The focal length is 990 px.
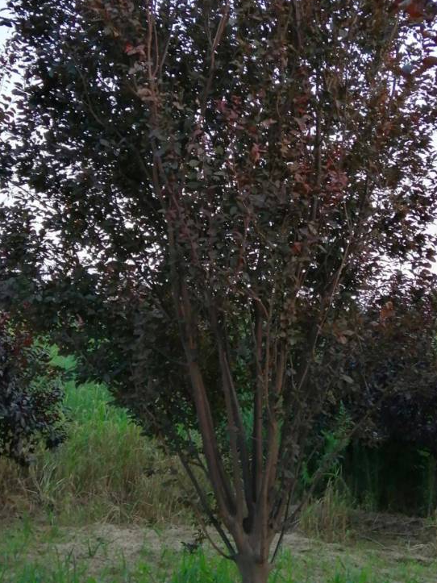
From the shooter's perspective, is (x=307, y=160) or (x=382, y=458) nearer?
(x=307, y=160)

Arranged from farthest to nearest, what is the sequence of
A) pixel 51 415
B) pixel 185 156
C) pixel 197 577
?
1. pixel 51 415
2. pixel 197 577
3. pixel 185 156

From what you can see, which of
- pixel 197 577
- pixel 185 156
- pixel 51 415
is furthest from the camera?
pixel 51 415

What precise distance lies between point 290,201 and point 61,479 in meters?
5.24

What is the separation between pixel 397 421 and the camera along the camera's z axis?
835 centimetres

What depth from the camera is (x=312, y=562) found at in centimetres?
622

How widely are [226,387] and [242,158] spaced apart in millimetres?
971

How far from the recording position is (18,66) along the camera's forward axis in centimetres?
441

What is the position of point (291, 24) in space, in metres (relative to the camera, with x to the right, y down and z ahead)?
(0.31, -1.12, 4.08)

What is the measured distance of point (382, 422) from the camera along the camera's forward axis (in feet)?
27.5

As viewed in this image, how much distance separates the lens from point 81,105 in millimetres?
4126

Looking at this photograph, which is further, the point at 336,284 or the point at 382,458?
the point at 382,458

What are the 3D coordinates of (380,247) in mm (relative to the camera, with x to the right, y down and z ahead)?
(717, -193, 4364)

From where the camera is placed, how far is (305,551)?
21.9ft

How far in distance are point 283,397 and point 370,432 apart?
38.6 inches

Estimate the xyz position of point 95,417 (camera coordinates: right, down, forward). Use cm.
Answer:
(-122, 125, 1012)

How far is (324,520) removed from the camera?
784 cm

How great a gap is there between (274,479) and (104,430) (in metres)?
5.33

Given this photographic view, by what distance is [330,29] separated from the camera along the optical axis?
13.5 feet

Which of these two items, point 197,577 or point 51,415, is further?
point 51,415

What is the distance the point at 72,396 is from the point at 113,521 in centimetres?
407

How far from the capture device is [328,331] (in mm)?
3980

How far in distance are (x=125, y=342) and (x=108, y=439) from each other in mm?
5104
